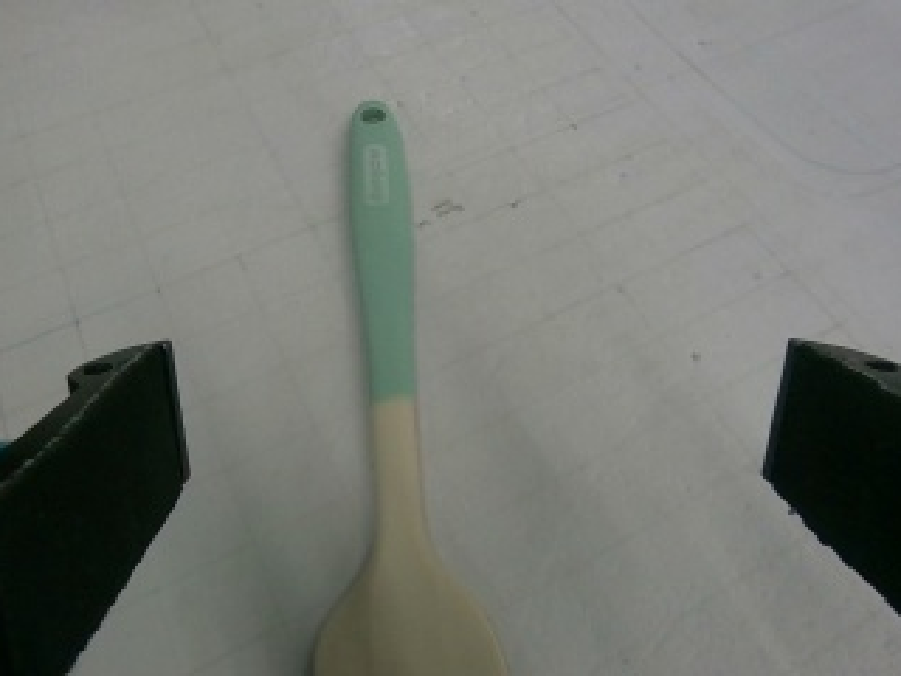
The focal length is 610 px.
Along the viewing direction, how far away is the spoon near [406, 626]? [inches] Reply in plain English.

Relative to the camera, the spoon near [406, 626] sits at a depth of 5.3 in.

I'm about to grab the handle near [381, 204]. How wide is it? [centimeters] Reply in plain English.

The handle near [381, 204] is approximately 1.7 cm in width.

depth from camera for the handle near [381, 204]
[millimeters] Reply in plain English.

The handle near [381, 204] has a depth from the camera of 190 mm.

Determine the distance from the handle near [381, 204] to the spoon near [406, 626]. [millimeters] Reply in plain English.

Measured point to point, the handle near [381, 204] and the spoon near [406, 626] are 119 mm apart.

